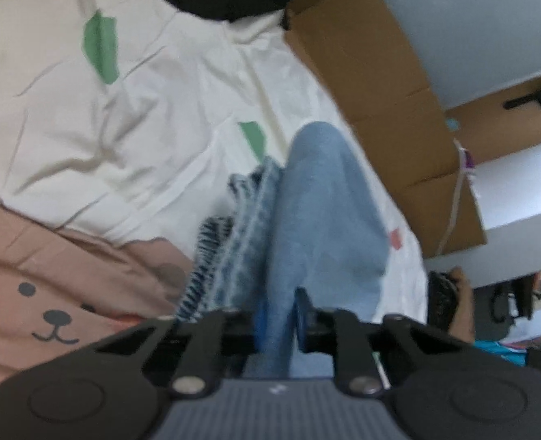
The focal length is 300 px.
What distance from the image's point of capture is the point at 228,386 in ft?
0.19

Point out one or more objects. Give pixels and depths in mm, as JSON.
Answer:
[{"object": "bedsheet", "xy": [158, 109], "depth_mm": 235}]

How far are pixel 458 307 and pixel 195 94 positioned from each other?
704 mm

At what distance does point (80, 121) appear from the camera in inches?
6.66

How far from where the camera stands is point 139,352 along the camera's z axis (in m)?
0.07

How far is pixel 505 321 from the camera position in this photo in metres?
0.88

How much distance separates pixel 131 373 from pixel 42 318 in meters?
0.13

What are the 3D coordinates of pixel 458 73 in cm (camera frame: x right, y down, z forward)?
(42.5, -33.6, 51.8)

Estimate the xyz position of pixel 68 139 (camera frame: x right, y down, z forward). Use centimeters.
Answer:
(-13.8, -5.4, 16.3)

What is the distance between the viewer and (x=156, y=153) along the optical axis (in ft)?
0.76

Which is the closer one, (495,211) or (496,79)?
(496,79)

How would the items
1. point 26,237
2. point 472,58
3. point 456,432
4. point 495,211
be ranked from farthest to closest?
point 495,211 > point 472,58 > point 26,237 > point 456,432

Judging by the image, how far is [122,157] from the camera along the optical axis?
205 millimetres

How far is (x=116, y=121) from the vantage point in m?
0.20

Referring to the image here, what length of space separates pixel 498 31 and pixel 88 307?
779 mm

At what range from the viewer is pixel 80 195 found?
0.567ft

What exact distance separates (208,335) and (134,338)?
23 mm

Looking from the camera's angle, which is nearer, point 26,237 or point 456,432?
point 456,432
